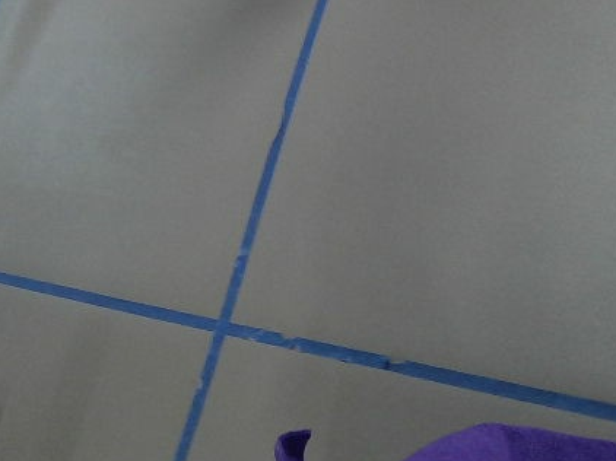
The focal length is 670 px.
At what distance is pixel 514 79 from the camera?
1.703 feet

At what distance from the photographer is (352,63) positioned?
1.870 ft

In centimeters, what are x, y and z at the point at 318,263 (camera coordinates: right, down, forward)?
(0.8, 2.4, 50.1)

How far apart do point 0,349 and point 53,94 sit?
26.0cm

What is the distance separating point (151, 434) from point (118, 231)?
0.577 ft

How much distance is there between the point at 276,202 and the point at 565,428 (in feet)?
0.848

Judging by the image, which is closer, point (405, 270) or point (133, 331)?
point (405, 270)

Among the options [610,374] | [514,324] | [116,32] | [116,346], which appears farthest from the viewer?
[116,32]

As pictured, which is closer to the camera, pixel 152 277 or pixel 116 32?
pixel 152 277

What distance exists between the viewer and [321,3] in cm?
60.6

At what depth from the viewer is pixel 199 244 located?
53.8 cm

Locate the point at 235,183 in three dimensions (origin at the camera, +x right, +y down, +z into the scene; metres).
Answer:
(-0.060, -0.039, 0.553)

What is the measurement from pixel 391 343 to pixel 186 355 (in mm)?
154

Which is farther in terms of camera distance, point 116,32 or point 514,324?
point 116,32

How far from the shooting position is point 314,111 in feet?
1.839

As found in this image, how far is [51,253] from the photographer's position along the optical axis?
578 millimetres

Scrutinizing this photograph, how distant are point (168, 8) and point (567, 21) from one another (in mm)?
369

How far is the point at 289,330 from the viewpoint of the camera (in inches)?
19.09

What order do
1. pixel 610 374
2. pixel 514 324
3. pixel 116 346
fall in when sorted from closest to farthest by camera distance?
pixel 610 374 < pixel 514 324 < pixel 116 346

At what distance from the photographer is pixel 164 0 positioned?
67.0 cm

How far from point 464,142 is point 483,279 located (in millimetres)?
110

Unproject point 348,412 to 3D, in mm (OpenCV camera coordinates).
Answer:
(26, 121, 450)

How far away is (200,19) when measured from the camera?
644 mm
